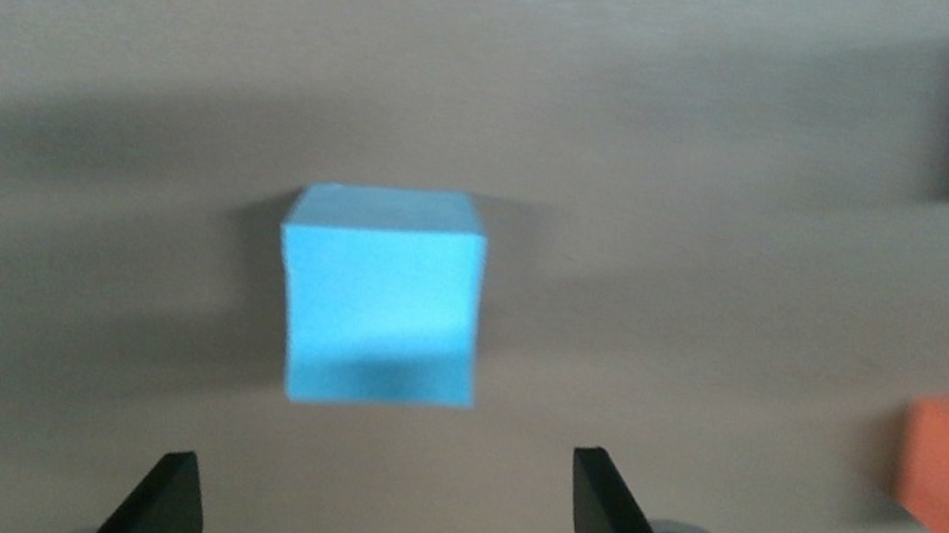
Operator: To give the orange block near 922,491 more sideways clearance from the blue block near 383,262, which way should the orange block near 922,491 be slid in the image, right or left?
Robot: Right
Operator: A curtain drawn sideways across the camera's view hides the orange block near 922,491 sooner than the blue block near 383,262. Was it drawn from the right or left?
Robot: Right
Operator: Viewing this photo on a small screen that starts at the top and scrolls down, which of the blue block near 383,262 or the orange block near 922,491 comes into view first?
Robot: The blue block
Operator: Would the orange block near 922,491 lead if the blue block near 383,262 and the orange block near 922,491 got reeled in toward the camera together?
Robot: No
